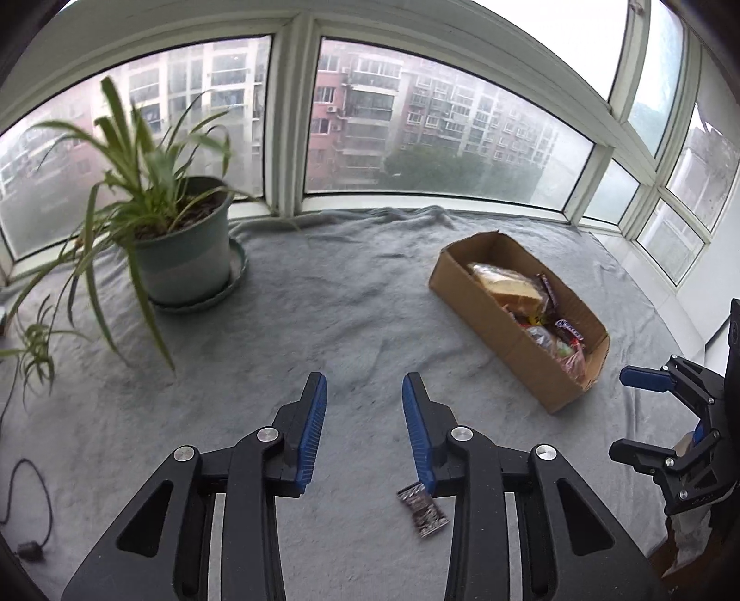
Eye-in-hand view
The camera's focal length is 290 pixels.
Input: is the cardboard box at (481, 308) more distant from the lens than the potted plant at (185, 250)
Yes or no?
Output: Yes
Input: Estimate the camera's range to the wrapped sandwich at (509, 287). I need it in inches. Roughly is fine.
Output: 13 inches
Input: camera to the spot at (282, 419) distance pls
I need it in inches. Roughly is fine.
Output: 3 inches
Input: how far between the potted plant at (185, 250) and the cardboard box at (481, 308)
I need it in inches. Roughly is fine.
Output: 13 inches
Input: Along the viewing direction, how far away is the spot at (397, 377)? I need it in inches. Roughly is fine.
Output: 11 inches
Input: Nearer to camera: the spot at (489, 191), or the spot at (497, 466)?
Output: The spot at (497, 466)
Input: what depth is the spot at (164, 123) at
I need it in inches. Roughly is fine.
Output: 11 inches
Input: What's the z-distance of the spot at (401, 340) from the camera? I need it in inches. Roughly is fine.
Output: 13 inches
